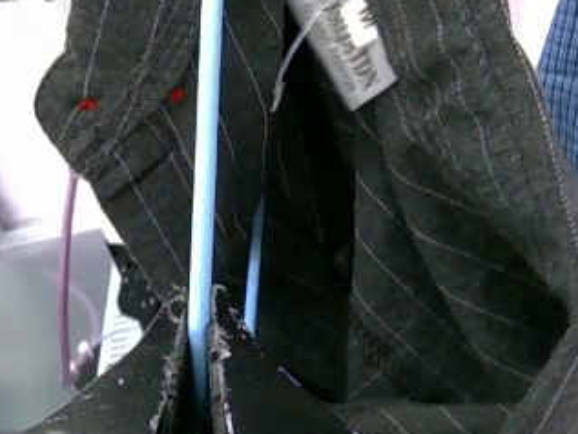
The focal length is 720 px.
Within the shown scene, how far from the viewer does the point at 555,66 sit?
1.522ft

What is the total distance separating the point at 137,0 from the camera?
16.5 cm

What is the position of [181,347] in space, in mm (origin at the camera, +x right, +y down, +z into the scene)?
(-17, 20, 109)

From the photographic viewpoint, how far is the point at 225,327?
11.9cm

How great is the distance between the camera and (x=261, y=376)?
0.098 metres

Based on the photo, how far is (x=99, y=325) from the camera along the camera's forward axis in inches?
26.96

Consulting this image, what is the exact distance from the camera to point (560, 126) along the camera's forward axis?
470 mm

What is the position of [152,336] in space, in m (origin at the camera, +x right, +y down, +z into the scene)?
(-0.022, 0.019, 0.113)

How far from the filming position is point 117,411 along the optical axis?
0.275 feet

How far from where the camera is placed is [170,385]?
9.3cm

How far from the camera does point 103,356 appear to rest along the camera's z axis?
64.8 cm
